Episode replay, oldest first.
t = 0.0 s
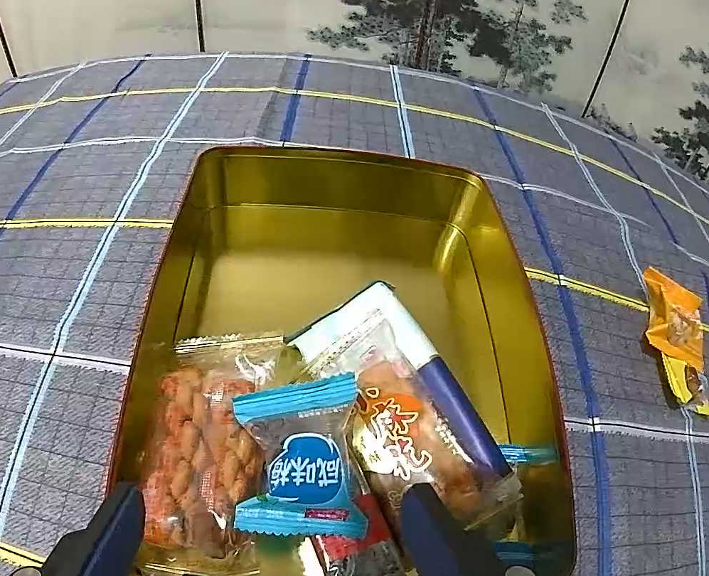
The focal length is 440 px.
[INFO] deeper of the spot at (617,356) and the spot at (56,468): the spot at (617,356)
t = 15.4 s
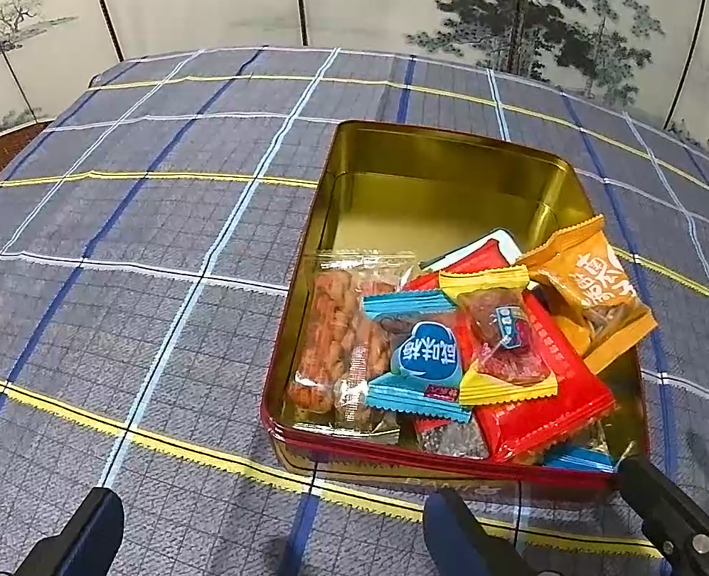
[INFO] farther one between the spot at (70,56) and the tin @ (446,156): the spot at (70,56)
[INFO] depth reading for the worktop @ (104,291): 25.9 centimetres
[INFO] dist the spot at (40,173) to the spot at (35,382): 28.0 centimetres
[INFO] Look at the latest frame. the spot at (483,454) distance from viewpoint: 16.0 centimetres
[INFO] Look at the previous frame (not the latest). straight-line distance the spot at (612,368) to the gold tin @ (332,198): 21.5 centimetres
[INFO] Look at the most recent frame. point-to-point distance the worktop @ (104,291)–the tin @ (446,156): 26.1 centimetres
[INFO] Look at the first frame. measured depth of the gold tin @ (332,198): 28.4 centimetres
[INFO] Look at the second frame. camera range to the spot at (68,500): 17.0 centimetres
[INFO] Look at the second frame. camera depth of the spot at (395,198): 32.6 centimetres
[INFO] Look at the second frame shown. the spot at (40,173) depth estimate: 37.1 centimetres
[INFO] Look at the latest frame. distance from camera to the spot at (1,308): 25.0 centimetres
